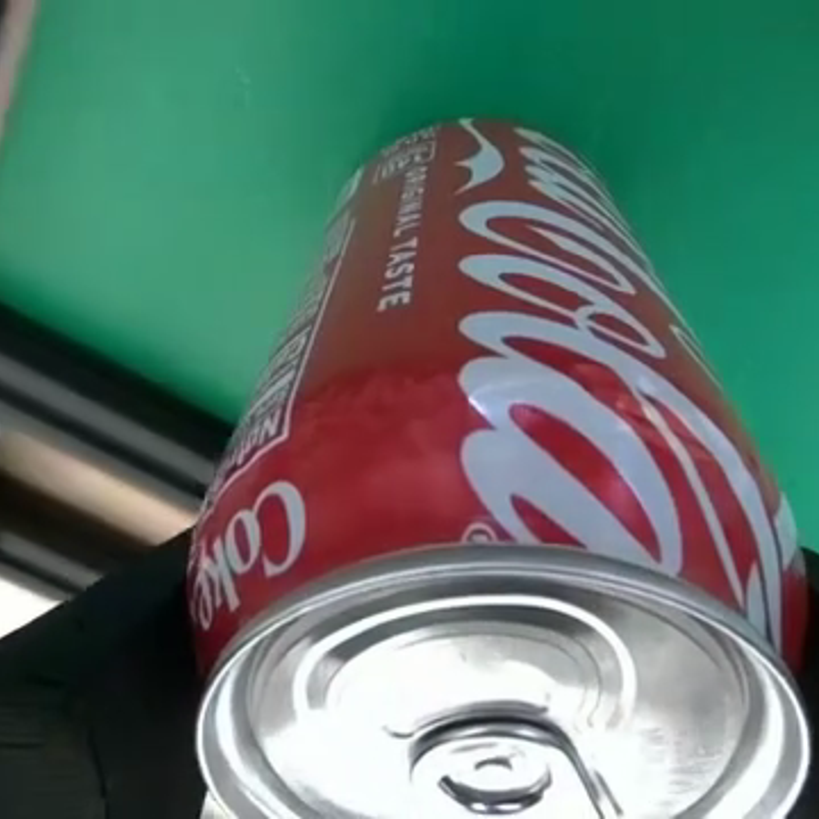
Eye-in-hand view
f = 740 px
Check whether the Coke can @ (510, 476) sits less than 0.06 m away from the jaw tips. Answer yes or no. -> Yes.
